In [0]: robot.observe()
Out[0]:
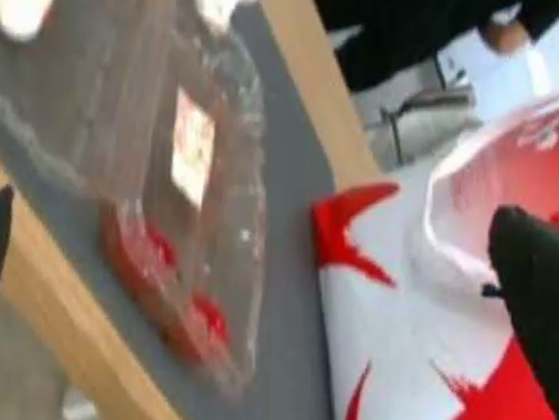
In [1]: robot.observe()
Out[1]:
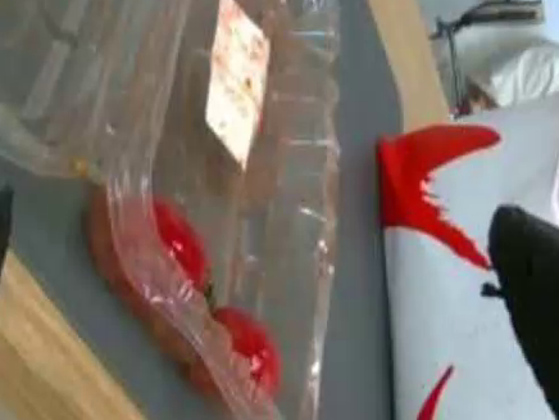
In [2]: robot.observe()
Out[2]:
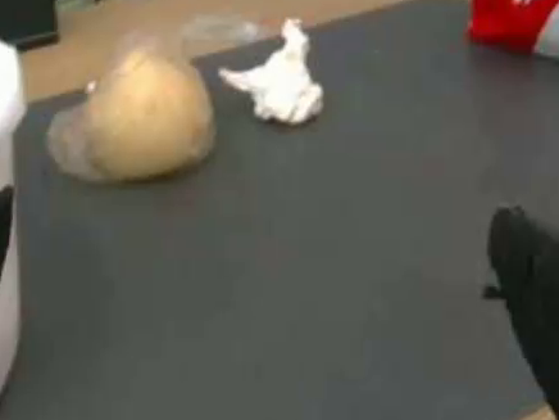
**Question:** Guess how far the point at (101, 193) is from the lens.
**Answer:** 0.377 m

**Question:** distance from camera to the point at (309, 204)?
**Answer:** 0.359 m

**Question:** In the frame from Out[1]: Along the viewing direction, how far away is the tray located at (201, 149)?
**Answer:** 0.224 m

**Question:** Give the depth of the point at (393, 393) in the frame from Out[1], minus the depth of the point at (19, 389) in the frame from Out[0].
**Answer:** -0.819 m

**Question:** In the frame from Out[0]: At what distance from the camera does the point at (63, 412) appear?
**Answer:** 1.322 m

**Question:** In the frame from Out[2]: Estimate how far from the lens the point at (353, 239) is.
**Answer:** 0.330 m

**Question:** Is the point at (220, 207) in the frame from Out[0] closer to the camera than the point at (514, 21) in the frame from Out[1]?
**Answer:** yes

